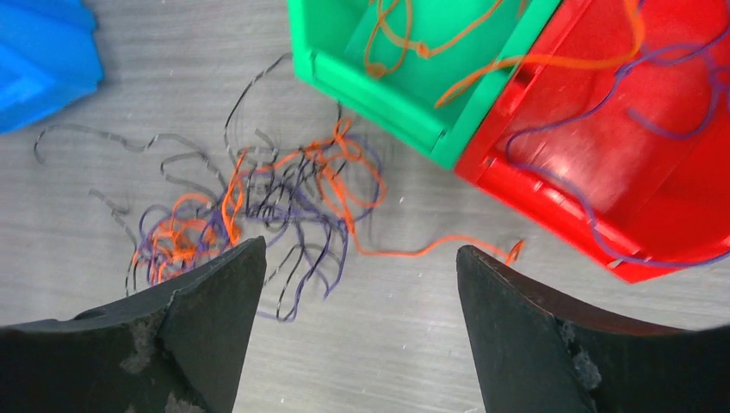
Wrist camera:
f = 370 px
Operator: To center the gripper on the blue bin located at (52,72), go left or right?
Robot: Left.
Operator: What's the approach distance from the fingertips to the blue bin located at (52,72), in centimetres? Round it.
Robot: Roughly 16 centimetres.
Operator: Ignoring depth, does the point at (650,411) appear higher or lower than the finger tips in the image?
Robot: Lower.
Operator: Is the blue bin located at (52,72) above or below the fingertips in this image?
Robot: Above.
